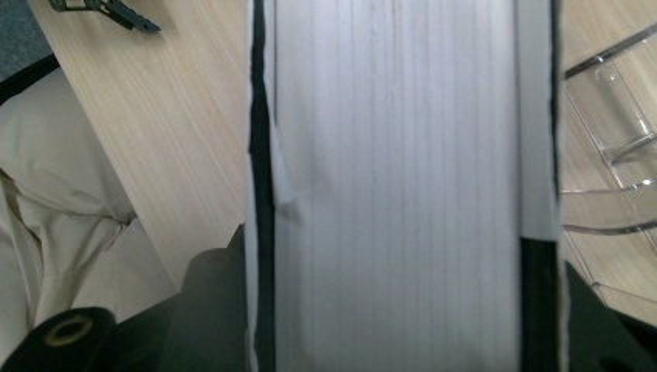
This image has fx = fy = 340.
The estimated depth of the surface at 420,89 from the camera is 6.0 cm.
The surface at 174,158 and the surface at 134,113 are 5.5 cm apart.
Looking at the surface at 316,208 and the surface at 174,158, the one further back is the surface at 174,158.
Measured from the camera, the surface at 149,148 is 29.5 cm away.
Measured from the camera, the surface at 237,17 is 29.4 cm away.
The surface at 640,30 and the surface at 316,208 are 35.3 cm apart.
